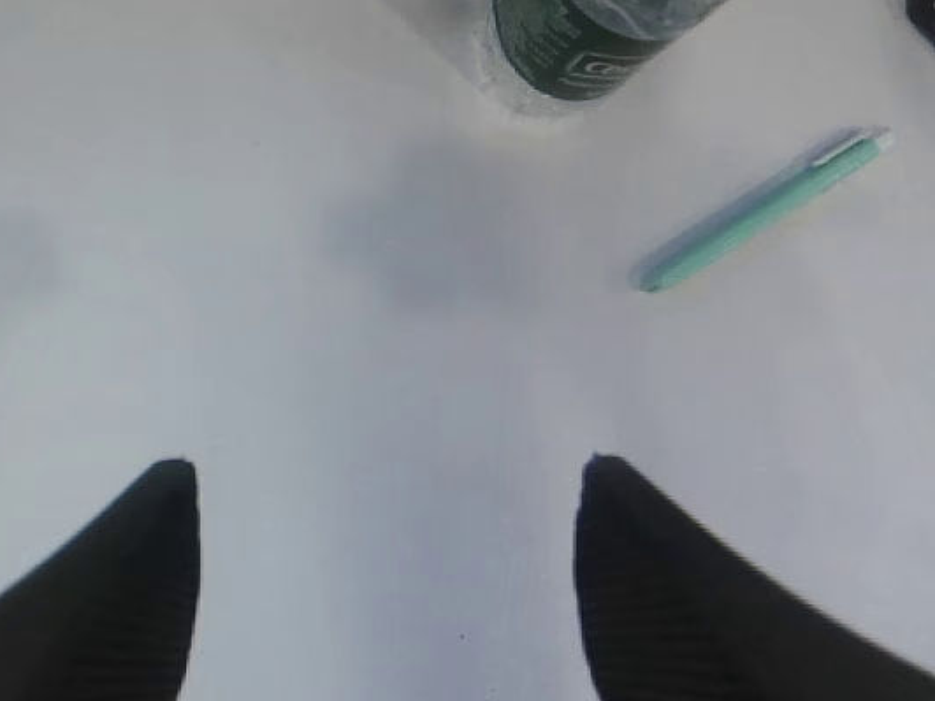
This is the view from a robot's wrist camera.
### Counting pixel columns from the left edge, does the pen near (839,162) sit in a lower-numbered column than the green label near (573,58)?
no

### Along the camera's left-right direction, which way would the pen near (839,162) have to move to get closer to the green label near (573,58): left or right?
left

